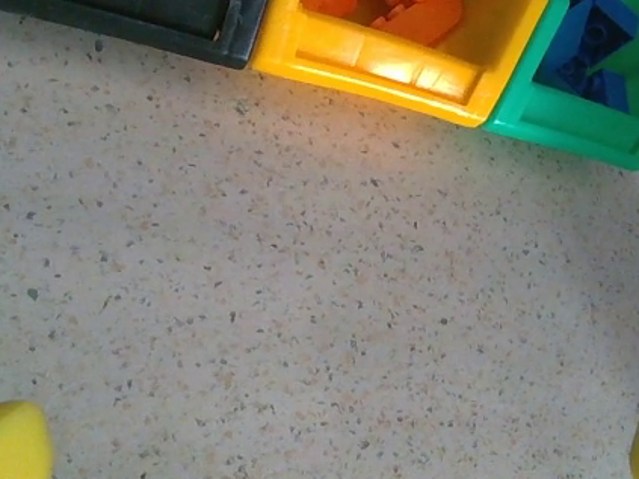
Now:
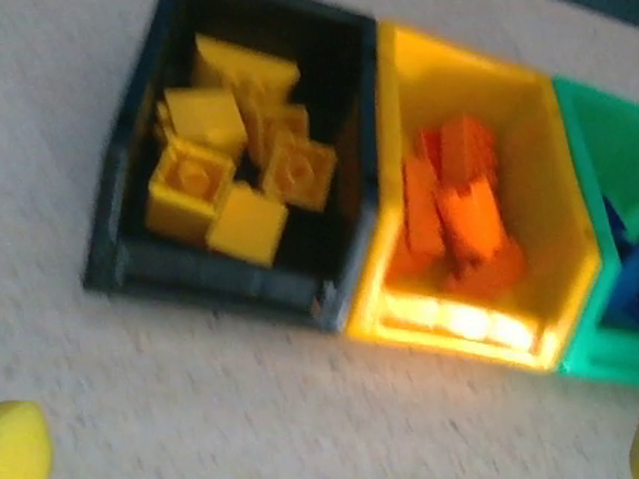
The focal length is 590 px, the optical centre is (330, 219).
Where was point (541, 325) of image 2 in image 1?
[474, 73]
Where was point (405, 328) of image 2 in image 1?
[323, 62]
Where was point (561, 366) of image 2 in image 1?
[489, 119]
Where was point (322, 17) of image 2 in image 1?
out of view
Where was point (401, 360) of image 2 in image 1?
[318, 111]
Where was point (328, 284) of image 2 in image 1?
[233, 5]
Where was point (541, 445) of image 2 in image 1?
[462, 206]
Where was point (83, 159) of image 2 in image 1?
out of view
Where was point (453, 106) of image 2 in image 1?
out of view
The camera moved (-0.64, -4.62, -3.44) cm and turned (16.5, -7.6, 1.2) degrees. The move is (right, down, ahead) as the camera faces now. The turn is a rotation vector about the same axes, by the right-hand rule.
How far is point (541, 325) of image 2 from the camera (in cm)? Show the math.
Match in image 1: (474, 73)
Lens distortion: small
Without the rotation = (474, 73) rotated by (-16.5, 7.6, -1.2) degrees = (554, 240)
Parallax in y = 240 - 325 = -85 px
Pixels from centre = 240 - 219 = 21 px
Depth = (focal length × move down - pixels from centre × move ahead) / parallax = (590 × (-4.62) - 21 × (-3.44)) / (-85) = (-2725.8 - (-72.24)) / (-85) = -2653.56 / (-85) = 31.2 cm
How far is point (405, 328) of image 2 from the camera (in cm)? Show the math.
Match in image 1: (323, 62)
Lens distortion: small
Without the rotation = (323, 62) rotated by (-16.5, 7.6, -1.2) degrees = (400, 235)
Parallax in y = 235 - 328 = -93 px
Pixels from centre = 235 - 219 = 16 px
Depth = (focal length × move down - pixels from centre × move ahead) / parallax = (590 × (-4.62) - 16 × (-3.44)) / (-93) = (-2725.8 - (-55.04)) / (-93) = -2670.76 / (-93) = 28.7 cm
